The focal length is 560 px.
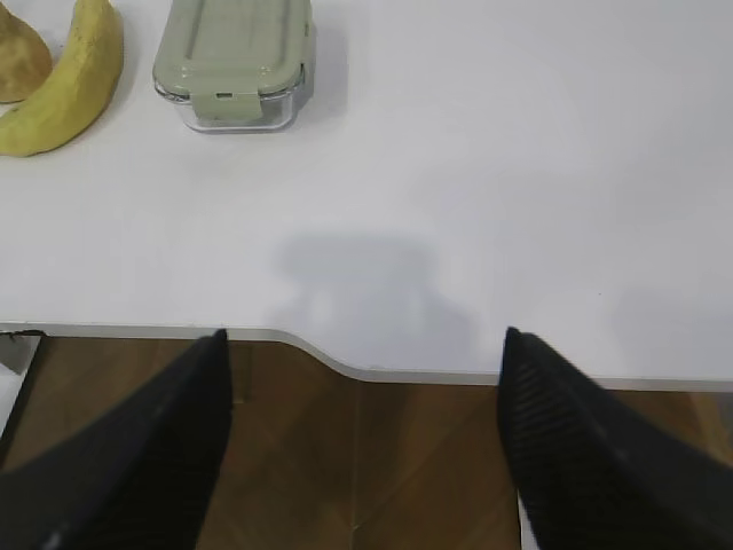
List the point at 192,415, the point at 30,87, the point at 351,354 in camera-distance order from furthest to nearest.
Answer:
the point at 30,87 > the point at 351,354 > the point at 192,415

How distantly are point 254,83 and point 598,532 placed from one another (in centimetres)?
36.0

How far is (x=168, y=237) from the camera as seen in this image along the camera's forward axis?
1.254 feet

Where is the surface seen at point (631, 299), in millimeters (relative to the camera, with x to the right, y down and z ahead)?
(165, 29, 356)

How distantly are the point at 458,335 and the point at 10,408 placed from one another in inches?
45.13

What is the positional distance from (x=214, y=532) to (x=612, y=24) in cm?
102.0

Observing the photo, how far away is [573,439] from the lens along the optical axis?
0.281 feet

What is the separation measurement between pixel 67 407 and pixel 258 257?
1015 mm

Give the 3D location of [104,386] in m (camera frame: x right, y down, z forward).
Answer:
(-0.557, 0.279, 1.193)

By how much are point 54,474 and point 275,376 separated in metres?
1.171

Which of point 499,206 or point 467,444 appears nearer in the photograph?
point 499,206

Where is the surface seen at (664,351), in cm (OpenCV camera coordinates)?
(17.6, 5.8, 33.7)

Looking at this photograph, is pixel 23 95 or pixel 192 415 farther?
pixel 23 95

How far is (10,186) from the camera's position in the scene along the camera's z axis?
40.7 cm

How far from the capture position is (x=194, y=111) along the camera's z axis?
0.405m

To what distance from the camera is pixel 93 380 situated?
3.935 ft

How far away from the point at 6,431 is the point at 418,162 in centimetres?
112.2

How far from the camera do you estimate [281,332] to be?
0.347 metres

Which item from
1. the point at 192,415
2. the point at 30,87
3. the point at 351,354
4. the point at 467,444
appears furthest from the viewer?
the point at 467,444

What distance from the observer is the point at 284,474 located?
1.093 m

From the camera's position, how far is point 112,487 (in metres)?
0.069

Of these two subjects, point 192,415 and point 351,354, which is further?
point 351,354

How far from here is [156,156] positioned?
42.4 cm
